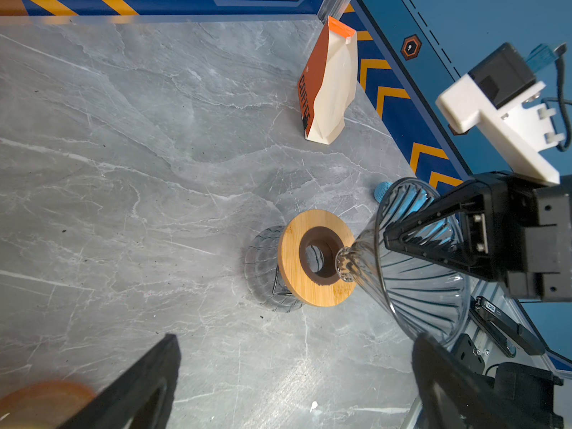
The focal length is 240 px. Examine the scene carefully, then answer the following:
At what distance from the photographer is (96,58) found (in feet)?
1.112

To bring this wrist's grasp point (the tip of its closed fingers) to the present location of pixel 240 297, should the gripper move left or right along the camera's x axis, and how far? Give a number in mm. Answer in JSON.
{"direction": "left", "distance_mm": 64}

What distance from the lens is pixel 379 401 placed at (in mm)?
357

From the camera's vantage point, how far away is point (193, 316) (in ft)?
0.964

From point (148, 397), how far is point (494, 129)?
0.224 m

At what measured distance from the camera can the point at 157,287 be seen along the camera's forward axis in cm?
28.8

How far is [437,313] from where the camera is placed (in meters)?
0.191

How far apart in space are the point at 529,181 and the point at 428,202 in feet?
0.215

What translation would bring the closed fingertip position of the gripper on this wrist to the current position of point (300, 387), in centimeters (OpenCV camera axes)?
(1.5, 16.3, 22.4)

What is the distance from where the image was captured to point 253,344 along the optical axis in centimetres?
31.1

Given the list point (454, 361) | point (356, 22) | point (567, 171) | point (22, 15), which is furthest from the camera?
point (356, 22)

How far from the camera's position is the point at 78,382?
24.2 cm

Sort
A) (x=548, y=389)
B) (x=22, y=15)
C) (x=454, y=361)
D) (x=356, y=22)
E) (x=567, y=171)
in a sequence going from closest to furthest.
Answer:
(x=454, y=361), (x=548, y=389), (x=22, y=15), (x=567, y=171), (x=356, y=22)

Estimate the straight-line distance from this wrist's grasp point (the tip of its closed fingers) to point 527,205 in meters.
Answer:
0.157

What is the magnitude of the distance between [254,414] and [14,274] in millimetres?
283

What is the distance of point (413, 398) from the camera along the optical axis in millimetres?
382

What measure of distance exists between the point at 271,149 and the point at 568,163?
540 mm

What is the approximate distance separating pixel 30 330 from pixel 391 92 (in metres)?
0.735

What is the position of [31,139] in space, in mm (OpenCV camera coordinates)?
(-284, -79, 283)

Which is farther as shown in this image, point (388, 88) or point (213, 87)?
point (388, 88)

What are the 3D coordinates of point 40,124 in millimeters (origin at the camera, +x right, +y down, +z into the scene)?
(-283, -98, 290)

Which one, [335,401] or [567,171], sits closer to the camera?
[335,401]

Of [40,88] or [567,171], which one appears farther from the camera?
[567,171]

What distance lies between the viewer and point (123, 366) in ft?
0.844

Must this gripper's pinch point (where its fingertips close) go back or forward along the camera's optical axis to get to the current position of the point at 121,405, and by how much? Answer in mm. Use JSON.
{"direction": "back", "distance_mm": 30}

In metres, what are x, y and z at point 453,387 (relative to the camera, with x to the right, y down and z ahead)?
(0.052, 0.050, 0.072)

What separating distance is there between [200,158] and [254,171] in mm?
81
